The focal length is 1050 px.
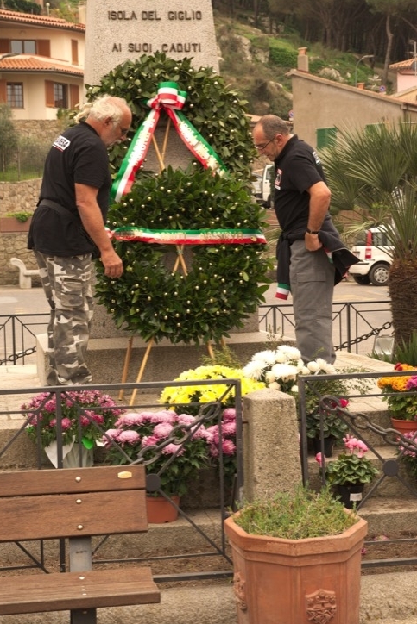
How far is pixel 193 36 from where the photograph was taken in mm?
7401

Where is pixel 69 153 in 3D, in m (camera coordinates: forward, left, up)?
(5.48, 0.73, 0.83)

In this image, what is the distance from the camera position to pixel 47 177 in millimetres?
5696

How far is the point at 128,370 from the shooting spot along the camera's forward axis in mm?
7063

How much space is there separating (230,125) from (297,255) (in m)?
1.42

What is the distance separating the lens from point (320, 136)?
128 feet

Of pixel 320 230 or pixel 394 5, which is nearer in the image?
pixel 320 230

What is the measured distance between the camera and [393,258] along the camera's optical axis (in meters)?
9.34

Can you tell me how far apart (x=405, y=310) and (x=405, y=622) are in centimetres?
494

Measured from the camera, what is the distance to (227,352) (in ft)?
21.4

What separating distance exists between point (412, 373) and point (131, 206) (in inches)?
103

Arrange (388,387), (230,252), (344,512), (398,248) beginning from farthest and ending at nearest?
1. (398,248)
2. (230,252)
3. (388,387)
4. (344,512)

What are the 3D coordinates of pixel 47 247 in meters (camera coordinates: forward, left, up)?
(5.71, 0.88, 0.35)

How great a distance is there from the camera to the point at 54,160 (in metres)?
5.59

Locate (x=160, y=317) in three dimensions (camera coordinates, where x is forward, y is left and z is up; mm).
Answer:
(6743, 311, -36)

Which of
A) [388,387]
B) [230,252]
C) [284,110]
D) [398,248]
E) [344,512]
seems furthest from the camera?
[284,110]

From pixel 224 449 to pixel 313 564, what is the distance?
1.25 m

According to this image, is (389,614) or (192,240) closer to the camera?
(389,614)

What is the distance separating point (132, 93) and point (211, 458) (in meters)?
2.97

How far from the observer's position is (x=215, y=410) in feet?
16.6

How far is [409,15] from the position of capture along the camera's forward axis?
76.0m

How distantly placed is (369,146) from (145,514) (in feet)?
20.3
